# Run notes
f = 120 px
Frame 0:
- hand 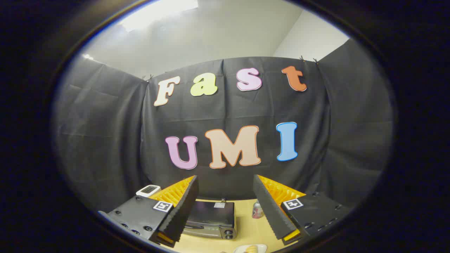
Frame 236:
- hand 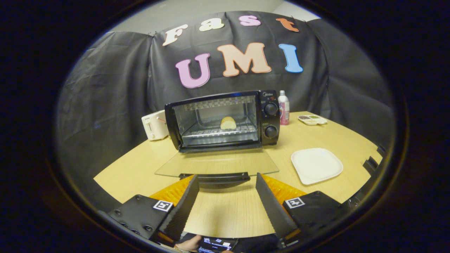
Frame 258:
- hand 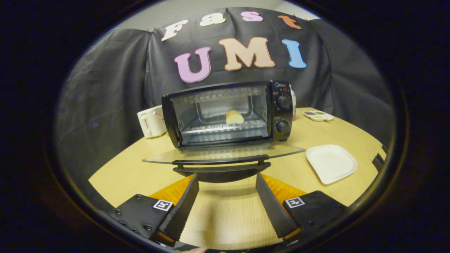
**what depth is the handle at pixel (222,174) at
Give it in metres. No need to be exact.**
Around 0.13 m.

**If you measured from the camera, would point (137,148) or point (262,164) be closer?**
The closer one is point (262,164).

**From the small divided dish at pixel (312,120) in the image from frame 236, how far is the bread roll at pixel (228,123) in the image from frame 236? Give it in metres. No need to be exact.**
About 0.47 m.

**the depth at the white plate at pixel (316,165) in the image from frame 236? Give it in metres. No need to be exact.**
It's roughly 0.21 m from the lens.

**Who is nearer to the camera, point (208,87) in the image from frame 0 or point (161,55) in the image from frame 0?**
It's point (208,87) in the image from frame 0.

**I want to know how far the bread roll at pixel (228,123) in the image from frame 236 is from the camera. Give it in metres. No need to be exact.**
Roughly 0.37 m from the viewpoint.

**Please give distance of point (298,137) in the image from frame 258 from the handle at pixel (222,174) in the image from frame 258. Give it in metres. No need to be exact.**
Somewhere around 0.31 m.

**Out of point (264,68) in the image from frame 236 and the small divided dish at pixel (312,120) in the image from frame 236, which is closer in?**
the small divided dish at pixel (312,120) in the image from frame 236

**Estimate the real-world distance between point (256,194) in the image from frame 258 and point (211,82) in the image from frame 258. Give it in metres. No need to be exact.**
They're about 0.76 m apart.

